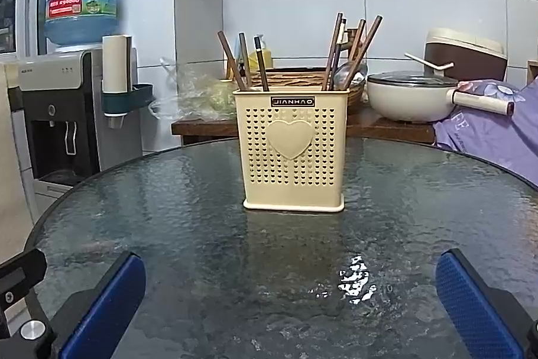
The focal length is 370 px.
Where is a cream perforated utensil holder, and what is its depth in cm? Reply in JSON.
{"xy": [291, 129], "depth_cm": 44.4}
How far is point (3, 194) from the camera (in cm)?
91.3
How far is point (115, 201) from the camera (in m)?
0.508
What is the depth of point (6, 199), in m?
0.930
